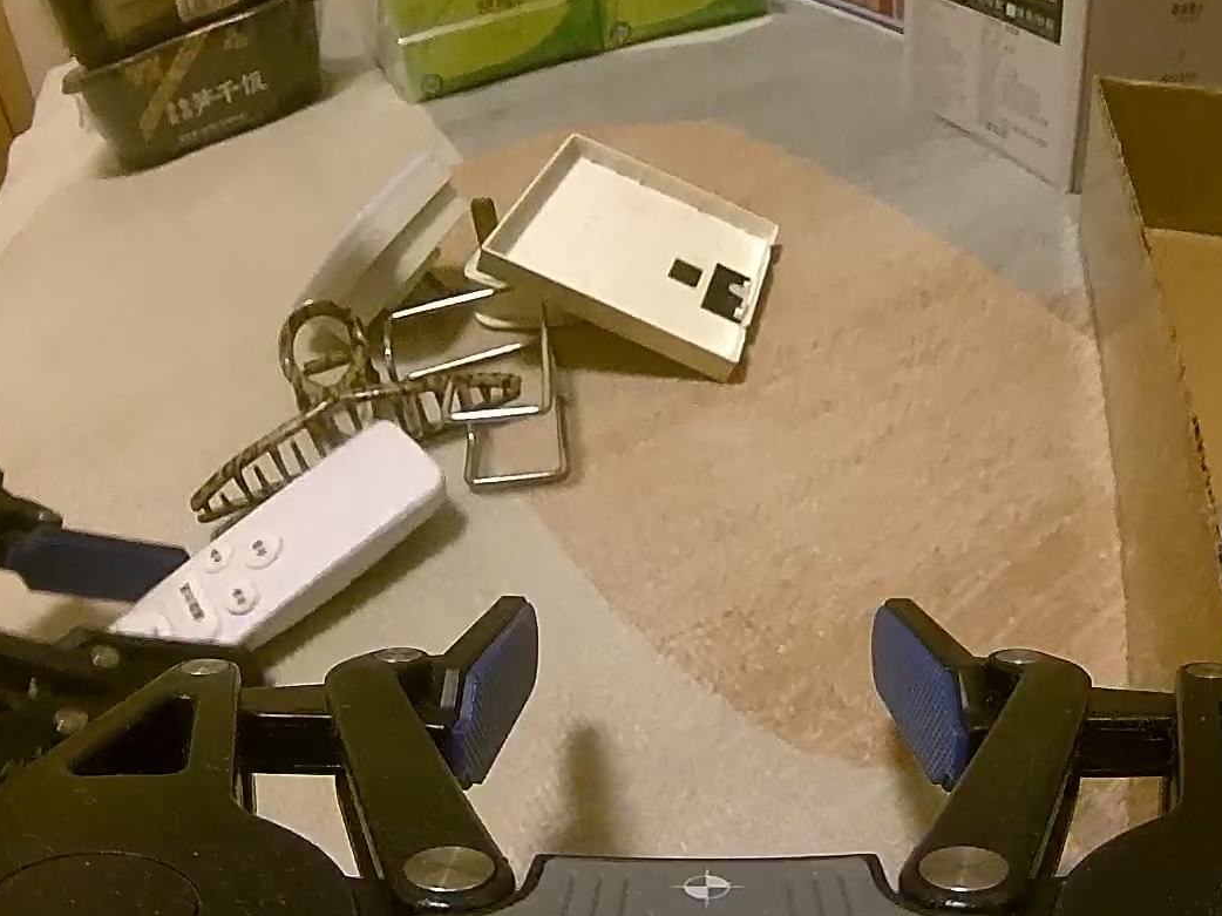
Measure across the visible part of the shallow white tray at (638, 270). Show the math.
Real size ≈ 9.0 cm
Edge pixels: (516, 201), (757, 306)
Apparent size = √((757 - 516)² + (306 - 201)²) = 263 px
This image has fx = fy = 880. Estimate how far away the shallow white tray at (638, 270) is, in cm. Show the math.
Distance from the camera = focal length × real size / apparent size = 880 × 9.0 / 263 = 30.1 cm
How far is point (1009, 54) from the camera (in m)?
0.353
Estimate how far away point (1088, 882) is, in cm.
5.2
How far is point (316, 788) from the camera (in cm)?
16.0
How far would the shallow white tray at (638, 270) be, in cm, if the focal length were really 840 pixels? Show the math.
Distance from the camera = focal length × real size / apparent size = 840 × 9.0 / 263 = 28.7 cm
